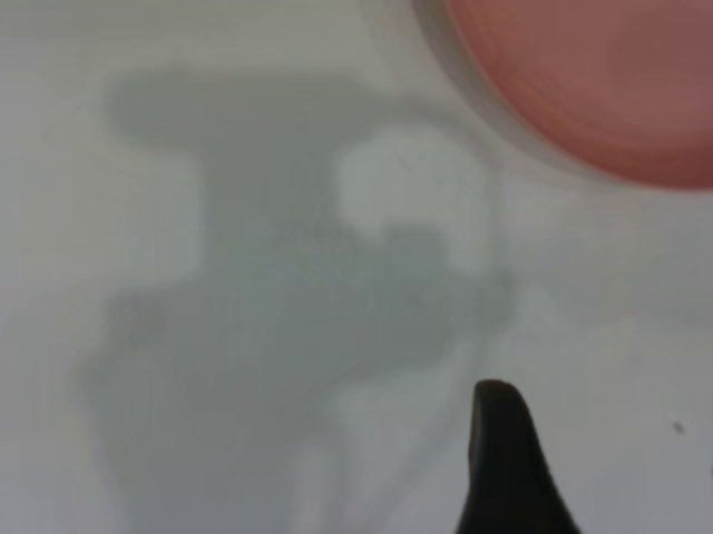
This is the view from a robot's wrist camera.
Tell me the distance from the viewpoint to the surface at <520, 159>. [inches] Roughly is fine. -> 9 in
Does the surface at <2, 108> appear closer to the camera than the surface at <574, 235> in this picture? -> yes
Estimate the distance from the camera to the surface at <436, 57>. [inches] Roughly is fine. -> 8 in
